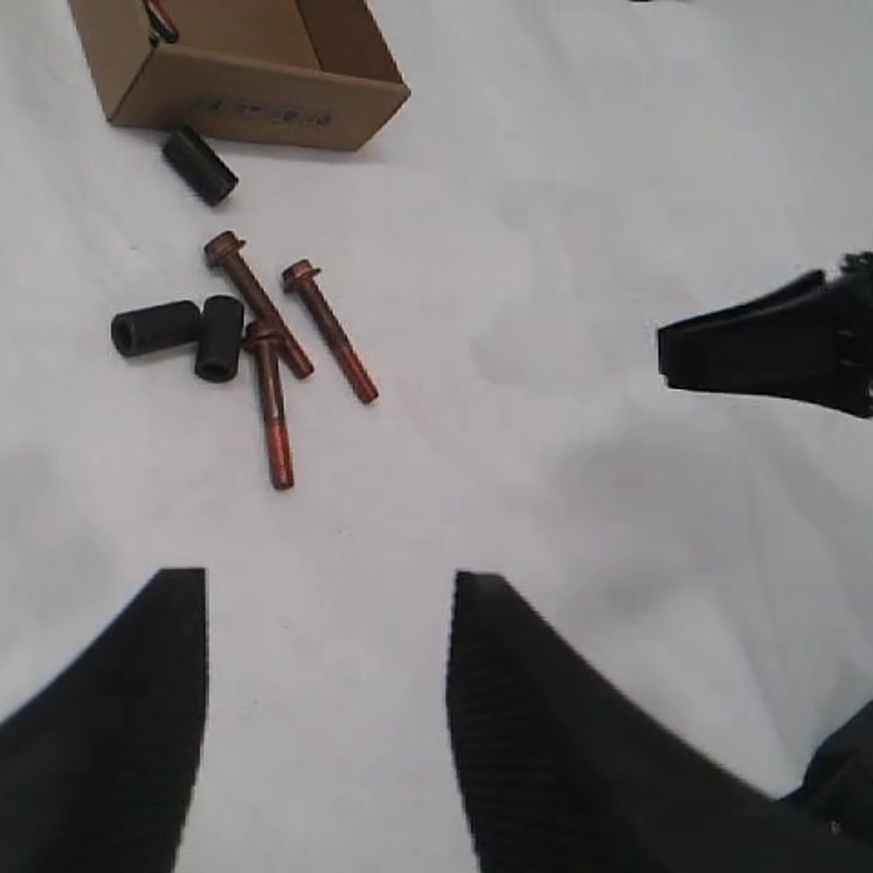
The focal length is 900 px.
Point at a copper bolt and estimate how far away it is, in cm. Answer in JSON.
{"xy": [301, 273], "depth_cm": 41.6}
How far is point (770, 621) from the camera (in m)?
0.542
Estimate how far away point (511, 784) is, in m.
0.090
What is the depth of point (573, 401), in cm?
52.1
